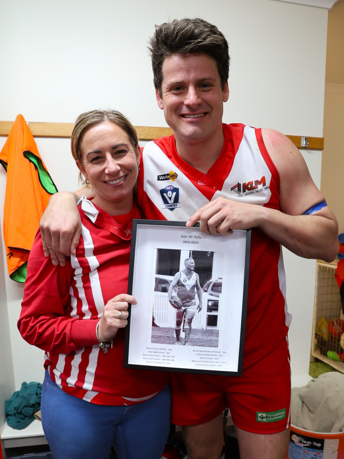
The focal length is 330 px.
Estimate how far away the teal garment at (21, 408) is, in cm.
202.1
